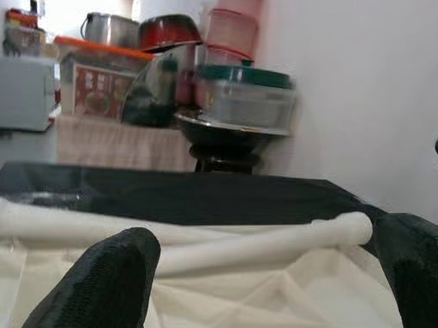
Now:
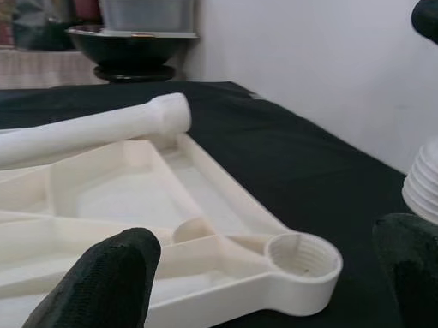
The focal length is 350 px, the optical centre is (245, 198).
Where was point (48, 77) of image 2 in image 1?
[141, 148]
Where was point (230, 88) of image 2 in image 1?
[333, 188]
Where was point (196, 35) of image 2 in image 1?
[289, 133]
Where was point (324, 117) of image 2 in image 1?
out of view
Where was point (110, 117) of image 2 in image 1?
[311, 228]
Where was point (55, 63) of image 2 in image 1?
[149, 138]
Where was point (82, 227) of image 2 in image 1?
out of view
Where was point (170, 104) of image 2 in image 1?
[357, 221]
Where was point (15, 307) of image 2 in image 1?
out of view
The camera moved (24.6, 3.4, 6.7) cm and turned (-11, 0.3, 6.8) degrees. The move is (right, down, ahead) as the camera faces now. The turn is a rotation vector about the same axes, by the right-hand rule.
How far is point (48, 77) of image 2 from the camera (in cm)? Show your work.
Match in image 1: (141, 148)
Lens distortion: small
With the camera's turn undone = (141, 148) rotated by (11, -0.3, -6.8) degrees = (125, 90)
Shift in x = 125 - 48 = 77 px
Pixels from centre = 125 - 245 = -120 px
Depth = (focal length × move right - pixels from centre × move ahead) / shift = (350 × 24.6 - (-120) × 6.7) / 77 = (8610 - (-804)) / 77 = 9414 / 77 = 122.3 cm
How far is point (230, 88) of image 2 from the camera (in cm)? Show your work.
Match in image 1: (333, 188)
Lens distortion: small
With the camera's turn undone = (333, 188) rotated by (11, -0.3, -6.8) degrees = (328, 109)
Shift in x = 328 - 230 = 98 px
Pixels from centre = 328 - 245 = 83 px
Depth = (focal length × move right - pixels from centre × move ahead) / shift = (350 × 24.6 - 83 × 6.7) / 98 = (8610 - 556.1) / 98 = 8053.9 / 98 = 82.2 cm
